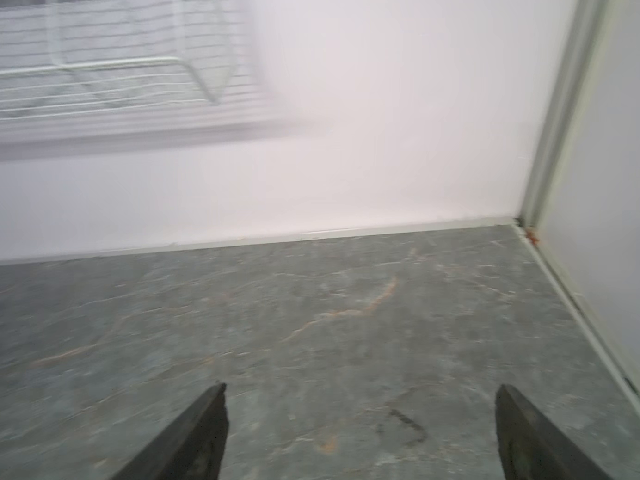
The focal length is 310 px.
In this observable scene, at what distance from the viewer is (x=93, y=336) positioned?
0.476 metres

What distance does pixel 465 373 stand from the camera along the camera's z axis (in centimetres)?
33.3

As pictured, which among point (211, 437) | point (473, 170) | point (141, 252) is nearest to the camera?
point (211, 437)

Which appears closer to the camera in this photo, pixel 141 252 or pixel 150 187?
pixel 150 187

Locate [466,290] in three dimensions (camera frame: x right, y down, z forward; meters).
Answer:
(0.207, 0.066, 0.414)

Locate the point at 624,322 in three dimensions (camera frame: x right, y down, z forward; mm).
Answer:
(381, 98, 345)

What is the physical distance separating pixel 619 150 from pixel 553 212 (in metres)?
0.148

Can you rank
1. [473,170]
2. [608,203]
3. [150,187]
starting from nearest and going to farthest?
[608,203]
[473,170]
[150,187]

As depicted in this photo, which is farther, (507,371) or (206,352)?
(206,352)

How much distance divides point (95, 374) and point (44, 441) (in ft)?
0.227

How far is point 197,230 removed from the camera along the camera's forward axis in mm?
597

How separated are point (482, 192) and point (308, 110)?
32.3cm

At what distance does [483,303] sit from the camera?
39.4 centimetres

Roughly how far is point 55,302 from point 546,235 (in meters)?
0.803

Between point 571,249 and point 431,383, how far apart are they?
31.0 centimetres

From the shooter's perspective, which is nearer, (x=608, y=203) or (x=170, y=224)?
(x=608, y=203)

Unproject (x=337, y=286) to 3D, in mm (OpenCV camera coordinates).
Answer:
(29, 63, 460)

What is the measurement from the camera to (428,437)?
298mm

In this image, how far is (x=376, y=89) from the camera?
436 mm

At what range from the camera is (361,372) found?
0.359 meters

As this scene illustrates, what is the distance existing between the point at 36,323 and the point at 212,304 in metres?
0.259

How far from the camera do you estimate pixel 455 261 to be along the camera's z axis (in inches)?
17.86

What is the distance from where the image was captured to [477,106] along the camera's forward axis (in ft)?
1.426
